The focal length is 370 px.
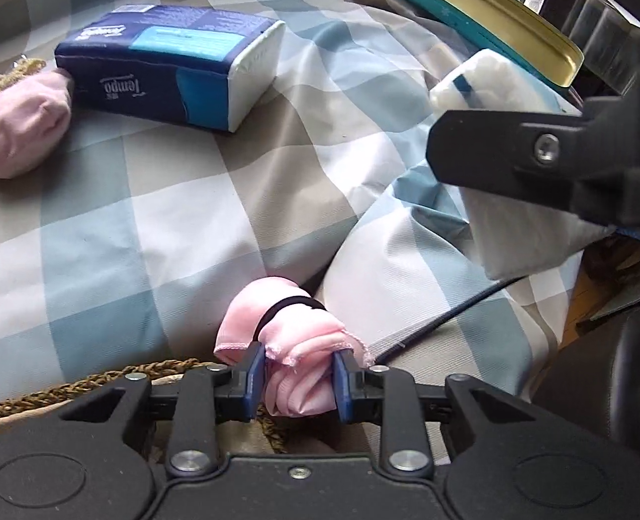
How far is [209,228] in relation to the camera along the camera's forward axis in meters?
0.204

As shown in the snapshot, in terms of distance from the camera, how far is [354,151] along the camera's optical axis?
0.256m

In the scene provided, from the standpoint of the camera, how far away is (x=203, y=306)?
0.615 feet

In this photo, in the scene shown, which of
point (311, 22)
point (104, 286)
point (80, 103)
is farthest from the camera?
point (311, 22)

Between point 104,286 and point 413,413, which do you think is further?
point 104,286

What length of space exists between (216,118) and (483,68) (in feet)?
0.654

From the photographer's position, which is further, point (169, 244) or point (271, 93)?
point (271, 93)

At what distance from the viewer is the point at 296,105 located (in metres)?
0.262

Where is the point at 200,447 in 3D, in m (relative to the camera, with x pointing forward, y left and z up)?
(0.063, 0.023, -0.036)

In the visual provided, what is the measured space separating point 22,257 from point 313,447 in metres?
0.197

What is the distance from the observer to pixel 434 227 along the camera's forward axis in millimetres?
217

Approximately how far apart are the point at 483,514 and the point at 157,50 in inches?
10.63

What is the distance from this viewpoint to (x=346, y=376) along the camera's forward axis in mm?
107

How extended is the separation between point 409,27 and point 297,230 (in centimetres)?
35.2

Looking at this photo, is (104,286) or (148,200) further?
(148,200)

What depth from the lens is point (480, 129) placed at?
6.7cm

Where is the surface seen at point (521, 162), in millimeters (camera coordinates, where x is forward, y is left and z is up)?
(58, -36, 17)

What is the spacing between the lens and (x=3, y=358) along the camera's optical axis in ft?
0.470

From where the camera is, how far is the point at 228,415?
0.318ft

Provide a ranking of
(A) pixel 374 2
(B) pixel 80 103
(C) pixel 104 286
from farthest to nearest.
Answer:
1. (A) pixel 374 2
2. (B) pixel 80 103
3. (C) pixel 104 286

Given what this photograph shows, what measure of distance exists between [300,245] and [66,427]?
16.4 centimetres

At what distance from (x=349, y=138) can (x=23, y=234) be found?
237 millimetres

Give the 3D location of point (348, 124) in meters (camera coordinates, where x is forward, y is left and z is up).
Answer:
(0.275, -0.023, 0.106)
